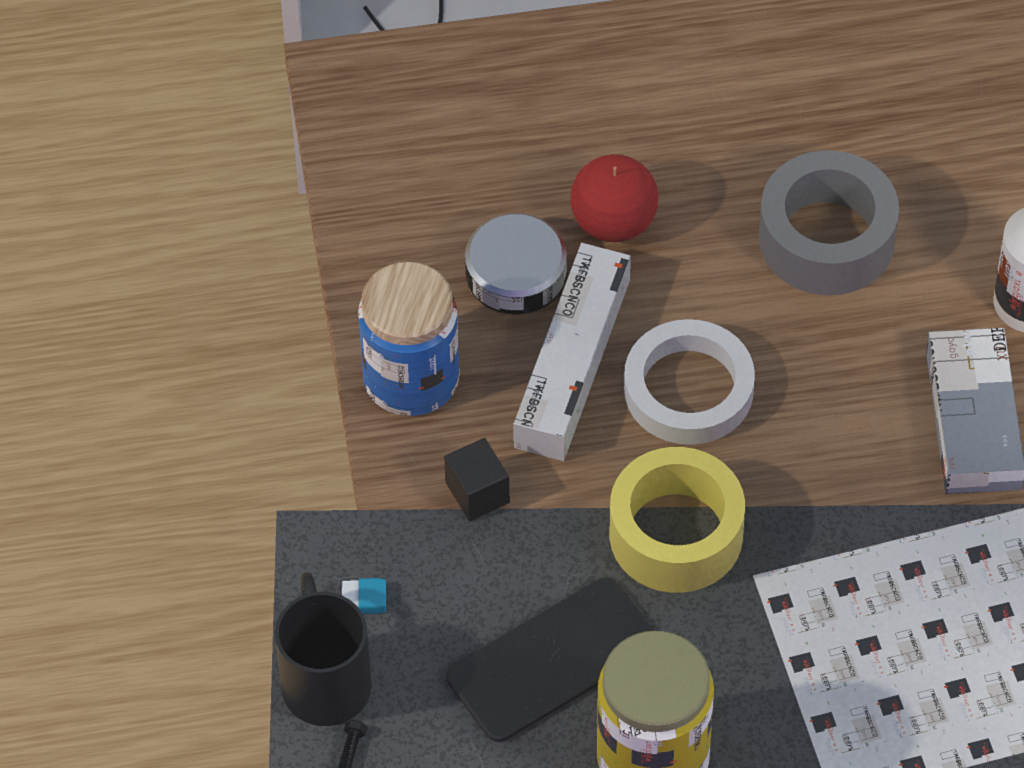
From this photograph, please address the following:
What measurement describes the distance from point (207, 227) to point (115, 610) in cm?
48.8

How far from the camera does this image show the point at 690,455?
3.335m

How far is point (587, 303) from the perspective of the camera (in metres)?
3.425

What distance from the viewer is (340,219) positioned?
3.520 metres

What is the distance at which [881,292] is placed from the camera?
11.400 ft

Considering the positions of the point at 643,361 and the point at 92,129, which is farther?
the point at 92,129

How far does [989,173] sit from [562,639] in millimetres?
586

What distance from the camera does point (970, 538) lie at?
10.978ft

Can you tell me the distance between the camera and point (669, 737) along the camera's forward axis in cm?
312.5

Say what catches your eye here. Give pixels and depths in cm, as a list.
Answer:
- mug [323,656]: 329.0 cm
- can [515,264]: 345.1 cm

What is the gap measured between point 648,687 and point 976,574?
1.135 ft

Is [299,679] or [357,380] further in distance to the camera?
[357,380]

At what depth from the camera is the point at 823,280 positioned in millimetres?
3455

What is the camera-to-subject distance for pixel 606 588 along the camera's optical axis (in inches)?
130.53

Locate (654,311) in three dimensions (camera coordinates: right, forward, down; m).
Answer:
(0.119, 3.467, -0.061)

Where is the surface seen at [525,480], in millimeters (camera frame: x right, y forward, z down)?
(11, 3380, 79)

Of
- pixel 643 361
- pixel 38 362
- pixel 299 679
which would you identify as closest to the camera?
pixel 299 679

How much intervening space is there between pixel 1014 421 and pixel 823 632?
24.1cm
